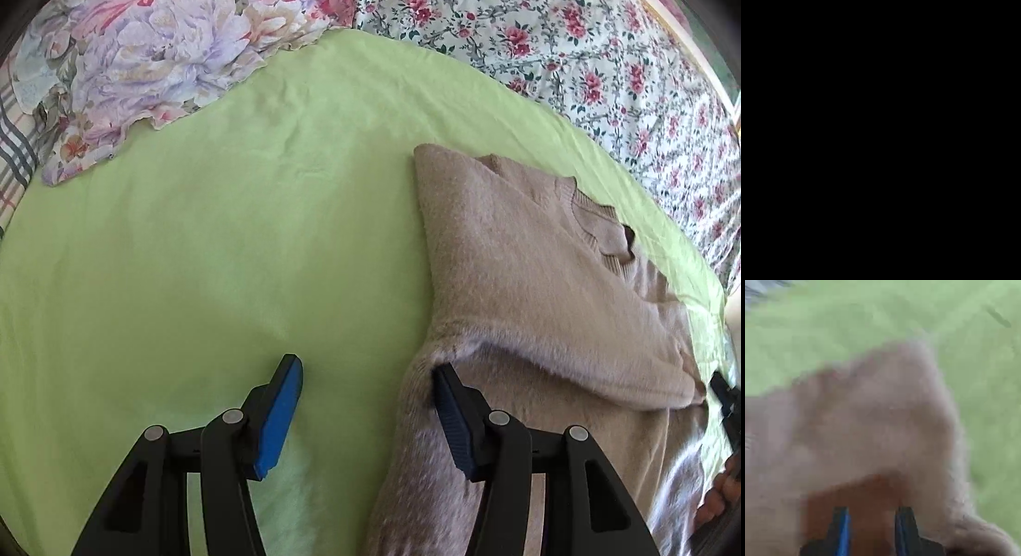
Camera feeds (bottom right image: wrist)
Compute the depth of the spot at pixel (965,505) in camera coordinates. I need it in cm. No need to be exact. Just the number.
13

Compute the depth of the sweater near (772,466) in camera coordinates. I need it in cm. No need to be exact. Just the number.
25

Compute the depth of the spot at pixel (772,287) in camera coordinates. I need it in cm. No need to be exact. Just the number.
39

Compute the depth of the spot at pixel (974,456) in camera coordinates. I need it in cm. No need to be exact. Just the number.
17

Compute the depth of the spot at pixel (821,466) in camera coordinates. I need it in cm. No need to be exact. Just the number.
23

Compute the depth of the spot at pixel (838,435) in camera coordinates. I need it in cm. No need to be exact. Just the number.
23

